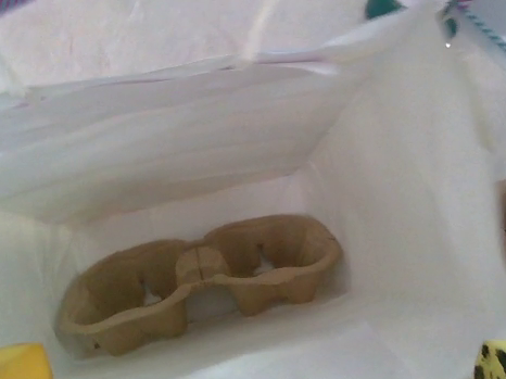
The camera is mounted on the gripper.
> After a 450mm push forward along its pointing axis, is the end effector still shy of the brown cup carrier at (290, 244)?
no
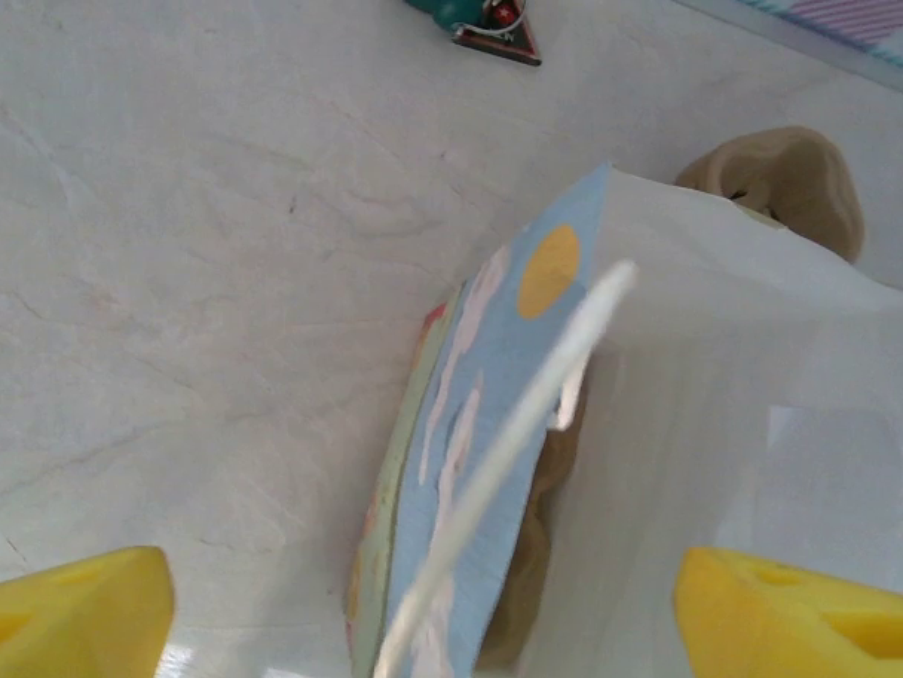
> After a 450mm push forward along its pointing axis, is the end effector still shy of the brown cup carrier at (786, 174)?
no
